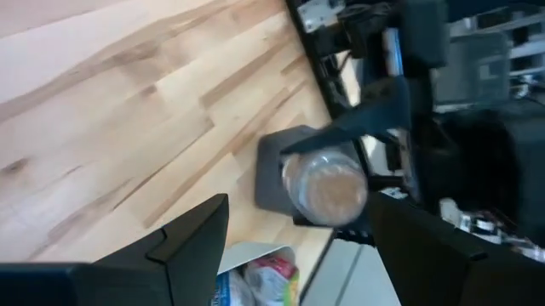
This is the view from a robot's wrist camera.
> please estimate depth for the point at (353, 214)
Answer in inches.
5.4 in
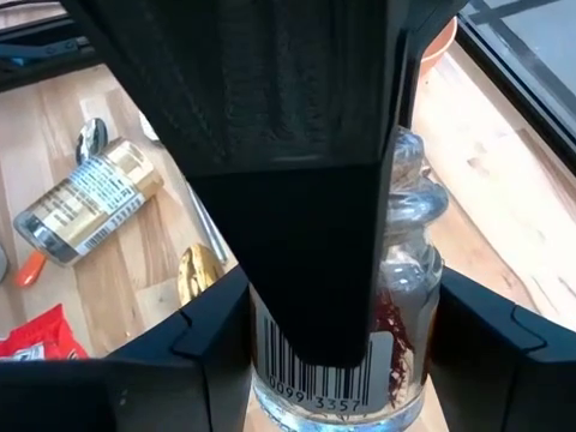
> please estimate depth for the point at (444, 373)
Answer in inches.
3.6 in
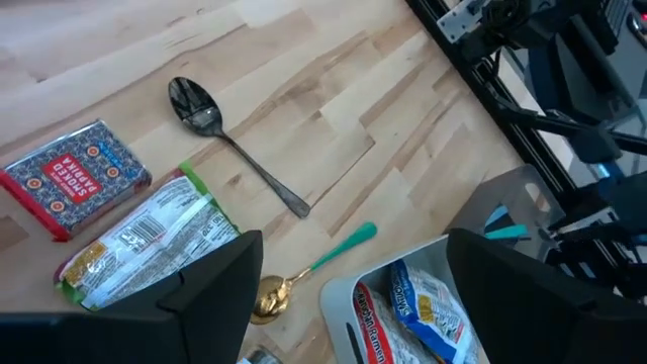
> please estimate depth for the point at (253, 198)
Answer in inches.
14.4 in
